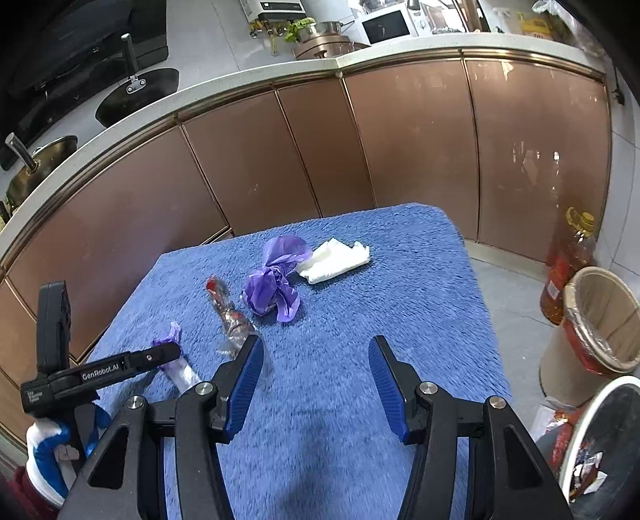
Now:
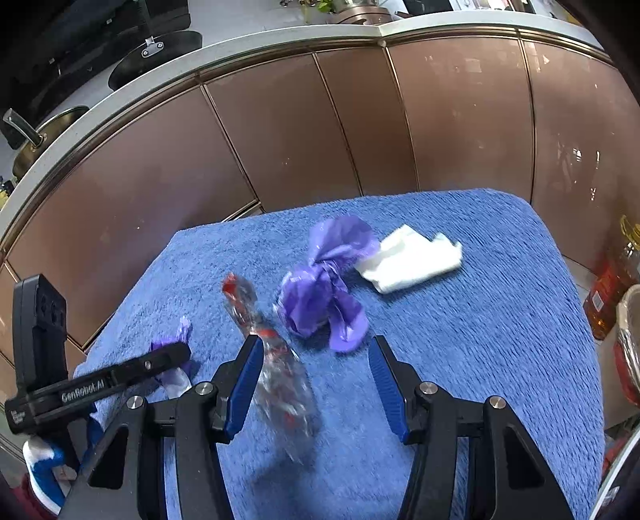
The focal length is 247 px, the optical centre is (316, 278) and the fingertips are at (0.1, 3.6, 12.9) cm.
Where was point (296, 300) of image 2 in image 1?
[253, 288]
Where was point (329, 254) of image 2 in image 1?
[275, 261]
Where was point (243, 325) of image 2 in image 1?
[221, 311]
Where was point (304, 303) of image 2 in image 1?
[258, 290]
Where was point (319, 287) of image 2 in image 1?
[267, 280]
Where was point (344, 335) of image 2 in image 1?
[287, 313]
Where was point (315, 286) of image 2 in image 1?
[264, 279]
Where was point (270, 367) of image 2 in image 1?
[237, 340]
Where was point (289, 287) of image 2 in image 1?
[248, 281]
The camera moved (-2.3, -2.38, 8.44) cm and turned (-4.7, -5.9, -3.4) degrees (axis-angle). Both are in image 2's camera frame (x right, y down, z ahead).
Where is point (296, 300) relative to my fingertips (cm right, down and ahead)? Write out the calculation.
Same point in image 1: (253, 288)
Lens distortion: small
Corrected for the turn = (253, 288) rotated by (4.7, 5.9, 3.4) degrees = (280, 265)
Shift in y = 265 - 300 = -35 px
Pixels from centre = 265 - 278 = -13 px
Depth = (focal length × move down - pixels from centre × move ahead) / shift = (247 × (-2.38) - (-13) × 8.44) / (-35) = (-587.86 - (-109.72)) / (-35) = -478.14 / (-35) = 13.7 cm
Right of the camera = (x - centre x) × depth / focal length = (296 - 316) × 13.7 / 247 = -1.1 cm
Down from the camera = (y - centre y) × depth / focal length = (300 - 278) × 13.7 / 247 = 1.2 cm
From the fingertips = (right, down, depth) - fingertips = (-1.1, 1.2, 13.7) - (0.1, 3.6, 12.9) = (-1.2, -2.4, 0.8) cm
Is that point where the fingertips would close? no
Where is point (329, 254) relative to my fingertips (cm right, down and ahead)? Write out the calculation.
Same point in image 1: (275, 261)
Lens distortion: small
Corrected for the turn = (275, 261) rotated by (4.7, 5.9, 3.4) degrees = (302, 239)
Shift in x = 302 - 329 = -27 px
Pixels from centre = 302 - 316 = -14 px
Depth = (focal length × move right - pixels from centre × move ahead) / shift = (247 × (-2.3) - (-14) × 8.44) / (-27) = (-568.1 - (-118.16)) / (-27) = -449.94 / (-27) = 16.7 cm
Right of the camera = (x - centre x) × depth / focal length = (329 - 316) × 16.7 / 247 = 0.9 cm
Down from the camera = (y - centre y) × depth / focal length = (254 - 278) × 16.7 / 247 = -1.6 cm
From the fingertips = (right, down, depth) - fingertips = (0.9, -1.6, 16.7) - (0.1, 3.6, 12.9) = (0.8, -5.2, 3.8) cm
Is that point where the fingertips would close? no
